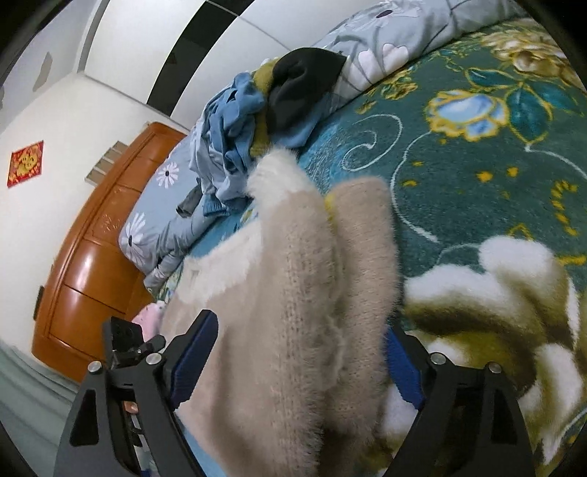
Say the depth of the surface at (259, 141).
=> Roughly 290 millimeters.
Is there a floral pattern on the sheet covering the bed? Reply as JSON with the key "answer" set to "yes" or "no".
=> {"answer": "yes"}
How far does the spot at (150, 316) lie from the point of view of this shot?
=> Roughly 535 millimeters.
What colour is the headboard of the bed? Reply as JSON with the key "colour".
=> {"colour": "brown"}
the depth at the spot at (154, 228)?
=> Roughly 751 millimeters.
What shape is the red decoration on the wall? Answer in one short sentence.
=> The decoration is roughly rectangular.
